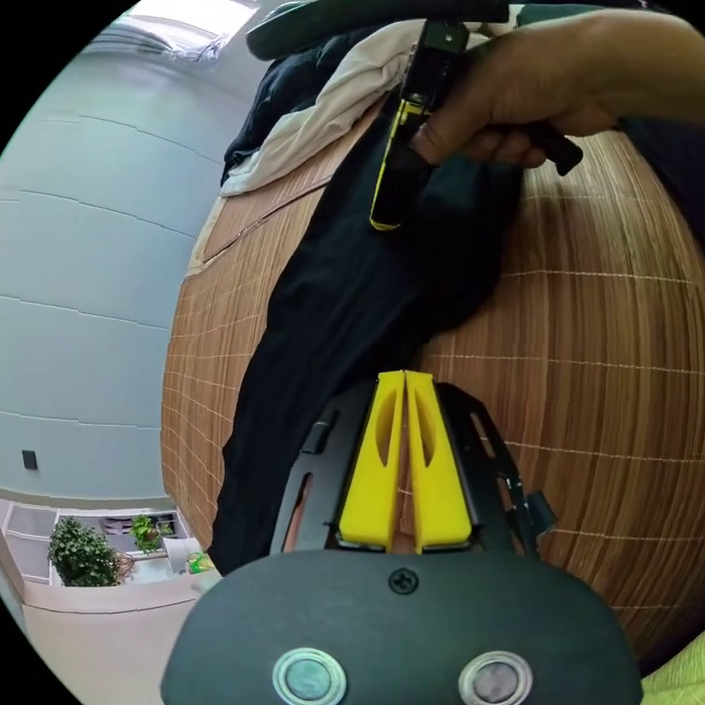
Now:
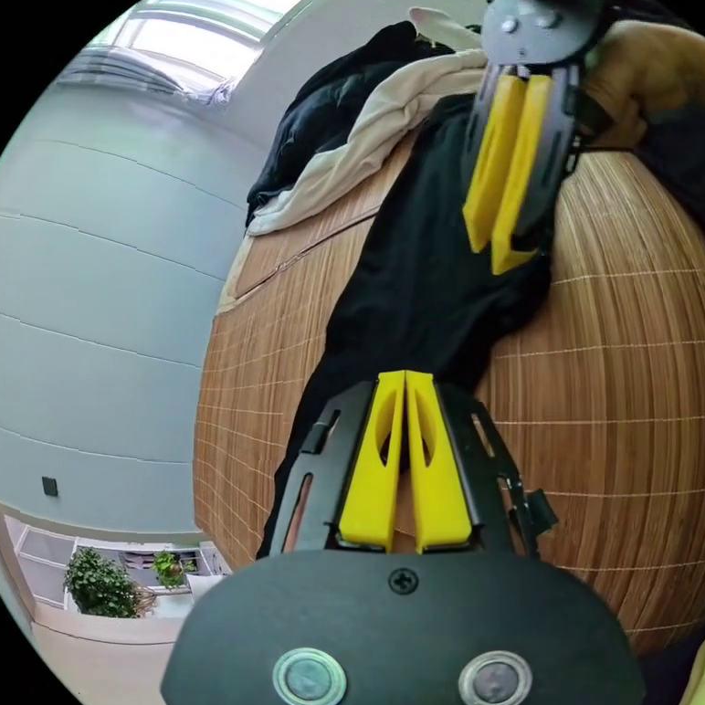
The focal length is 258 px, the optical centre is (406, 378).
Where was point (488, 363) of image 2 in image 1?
[417, 360]
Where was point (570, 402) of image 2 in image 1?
[500, 416]
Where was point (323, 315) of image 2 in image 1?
[269, 289]
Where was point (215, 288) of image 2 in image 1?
[189, 247]
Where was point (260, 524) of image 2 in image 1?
[215, 495]
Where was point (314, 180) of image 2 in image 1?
[279, 142]
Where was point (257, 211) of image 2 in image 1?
[231, 170]
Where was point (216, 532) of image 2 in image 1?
[182, 499]
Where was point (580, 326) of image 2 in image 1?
[526, 329]
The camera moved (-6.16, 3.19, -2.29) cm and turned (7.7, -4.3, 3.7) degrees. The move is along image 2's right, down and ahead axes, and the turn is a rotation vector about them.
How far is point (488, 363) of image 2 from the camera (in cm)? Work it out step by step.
Same point in image 1: (417, 360)
Lens distortion: small
With the camera's turn undone = (417, 360) rotated by (-7.7, 4.3, -3.7) degrees = (436, 393)
Parallax in x = 436 − 488 = -52 px
Pixels from centre = 436 − 406 = 30 px
Depth = (focal length × move right − pixels from centre × move ahead) ÷ parallax = (258 × (-6.16) − 30 × (-2.29)) ÷ (-52) = (-1589.28 − (-68.7)) ÷ (-52) = -1520.58 ÷ (-52) = 29.2 cm
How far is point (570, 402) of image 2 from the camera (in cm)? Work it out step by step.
Same point in image 1: (500, 416)
Lens distortion: too large to triangulate
Depth ≈ 22.6 cm
